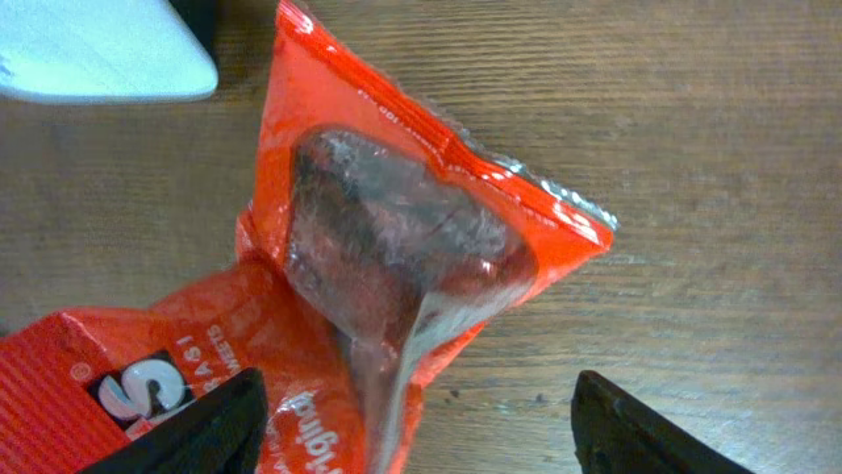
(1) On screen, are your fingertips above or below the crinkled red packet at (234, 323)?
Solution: Below.
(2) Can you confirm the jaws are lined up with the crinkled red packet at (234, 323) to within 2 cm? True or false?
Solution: False.
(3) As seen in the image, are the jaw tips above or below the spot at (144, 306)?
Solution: Below.
